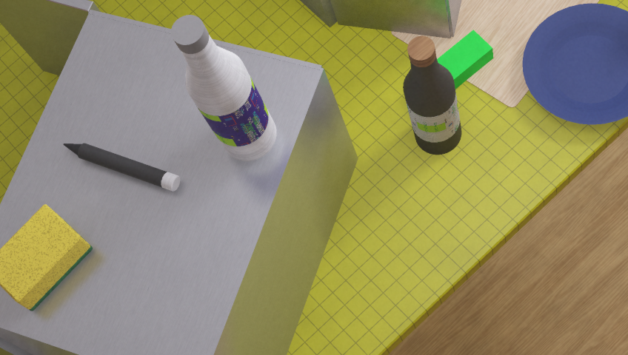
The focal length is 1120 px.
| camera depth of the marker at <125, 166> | 1.18 metres |
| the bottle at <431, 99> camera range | 1.28 metres |
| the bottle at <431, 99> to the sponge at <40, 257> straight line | 0.47 metres |
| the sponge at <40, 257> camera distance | 1.14 metres |
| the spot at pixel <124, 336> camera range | 1.13 metres |
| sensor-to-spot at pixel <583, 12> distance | 1.43 metres |
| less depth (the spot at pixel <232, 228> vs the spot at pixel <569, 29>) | the spot at pixel <232, 228> |
